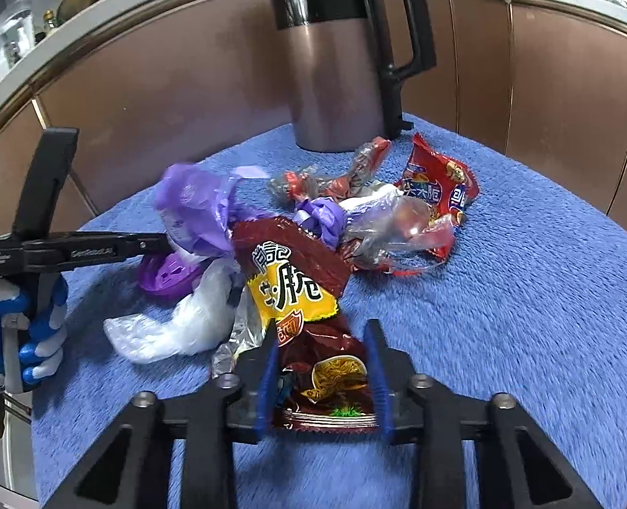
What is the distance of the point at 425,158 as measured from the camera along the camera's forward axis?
169 mm

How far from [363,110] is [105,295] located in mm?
345

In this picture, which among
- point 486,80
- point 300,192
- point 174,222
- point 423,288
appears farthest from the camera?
point 486,80

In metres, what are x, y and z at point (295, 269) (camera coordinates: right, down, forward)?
(-0.008, 0.006, 0.118)

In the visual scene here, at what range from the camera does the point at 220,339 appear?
0.522 ft

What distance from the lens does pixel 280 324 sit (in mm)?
111

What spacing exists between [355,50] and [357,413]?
1.051 ft

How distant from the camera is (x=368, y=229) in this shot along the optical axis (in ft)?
0.578

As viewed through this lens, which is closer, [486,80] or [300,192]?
[300,192]

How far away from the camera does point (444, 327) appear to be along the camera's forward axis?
5.69 inches

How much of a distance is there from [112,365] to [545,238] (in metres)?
0.354

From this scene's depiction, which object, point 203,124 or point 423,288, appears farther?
point 203,124

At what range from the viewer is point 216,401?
0.067m

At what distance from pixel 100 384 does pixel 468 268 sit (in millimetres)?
284

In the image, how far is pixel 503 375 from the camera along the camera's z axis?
0.374 ft

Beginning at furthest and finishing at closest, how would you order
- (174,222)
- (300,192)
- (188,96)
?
(188,96)
(300,192)
(174,222)

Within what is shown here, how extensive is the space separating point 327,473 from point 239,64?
500 millimetres

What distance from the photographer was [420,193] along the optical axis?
0.193 metres

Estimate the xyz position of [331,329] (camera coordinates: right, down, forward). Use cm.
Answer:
(0.7, 2.9, 10.8)

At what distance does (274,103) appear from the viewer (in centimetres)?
43.4

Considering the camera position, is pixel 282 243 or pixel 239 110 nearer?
pixel 282 243

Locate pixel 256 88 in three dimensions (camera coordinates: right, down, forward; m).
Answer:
(-0.096, -0.275, 0.405)

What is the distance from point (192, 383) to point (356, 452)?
104 mm
